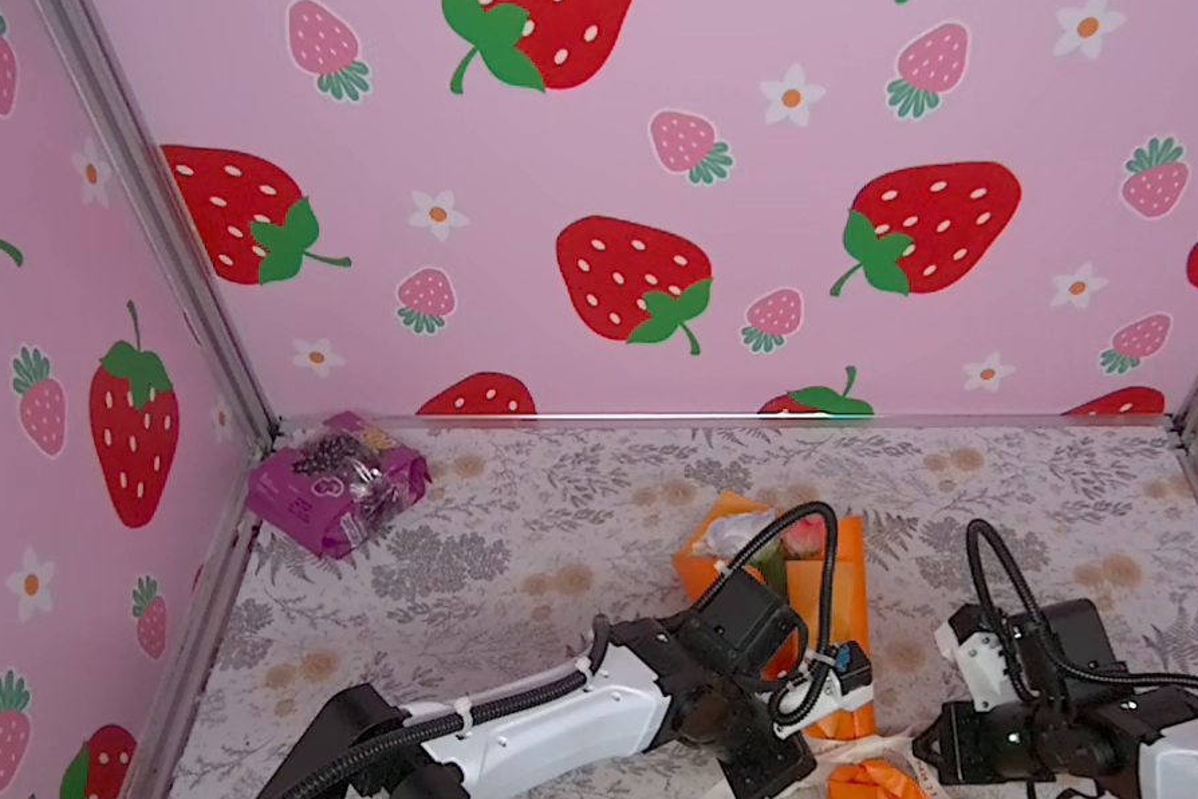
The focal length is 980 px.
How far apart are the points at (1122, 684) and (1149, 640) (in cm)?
38.4
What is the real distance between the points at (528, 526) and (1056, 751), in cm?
63.7
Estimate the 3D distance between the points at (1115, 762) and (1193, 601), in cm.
51.6
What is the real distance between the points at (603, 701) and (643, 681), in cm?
3.3
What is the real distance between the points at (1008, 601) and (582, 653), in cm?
61.8
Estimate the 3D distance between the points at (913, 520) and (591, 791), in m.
0.491
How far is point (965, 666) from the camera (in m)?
0.825
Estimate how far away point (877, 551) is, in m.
1.115
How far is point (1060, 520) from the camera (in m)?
1.147
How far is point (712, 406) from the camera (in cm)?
127.4
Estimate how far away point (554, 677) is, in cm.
58.5
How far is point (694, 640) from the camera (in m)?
0.714
